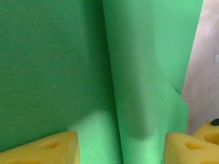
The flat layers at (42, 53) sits 4 cm from the gripper's fingertips.
